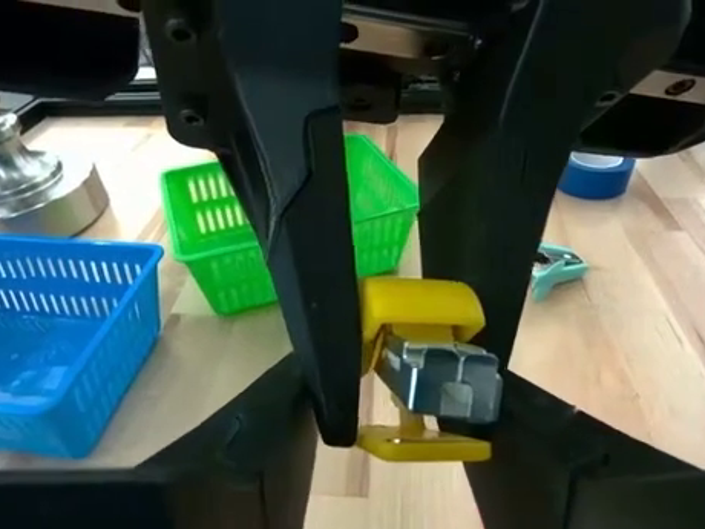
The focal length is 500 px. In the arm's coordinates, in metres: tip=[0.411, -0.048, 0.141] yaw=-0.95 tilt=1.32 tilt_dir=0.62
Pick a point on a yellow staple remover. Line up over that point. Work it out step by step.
Yellow staple remover: at (425, 368)
Going straight down, the gripper lands: below the picture
Error right in the picture ≈ 0.003 m
Error up in the picture ≈ -0.029 m (as if seen from straight overhead; perspective puts the point's pixel above the landing spot)
Picture right, in the arm's axes = (cos(yaw), sin(yaw)) = (cos(-0.95), sin(-0.95)) = (0.582, -0.813)
Picture up, in the arm's axes = (-sin(yaw), cos(yaw)) = (0.813, 0.582)
Move = error right × picture right + error up × picture up = 0.003 × (0.582, -0.813) + (-0.029) × (0.813, 0.582) = (-0.022, -0.019) m
Target = tip + move = (0.411, -0.048) + (-0.022, -0.019) = (0.389, -0.067) m
Distance to move = √((-0.022)² + (-0.019)²) = 0.029 m
Lined up before the move (within 0.02 m)? 0.029 ≥ 0.02, so no
